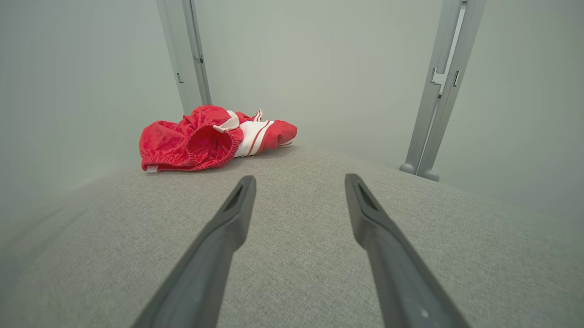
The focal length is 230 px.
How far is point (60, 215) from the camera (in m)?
0.309
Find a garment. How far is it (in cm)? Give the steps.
Location: (205, 138)
Opposite edges: (139, 148), (289, 123)
Apparent size = √((289 - 139)² + (148 - 123)²) = 152 px
True size ≈ 27.9 cm
Distance from the camera = focal length × true size / apparent size = 230 × 27.9 / 152 = 42.2 cm
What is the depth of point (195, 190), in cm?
33.4
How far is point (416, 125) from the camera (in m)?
0.608
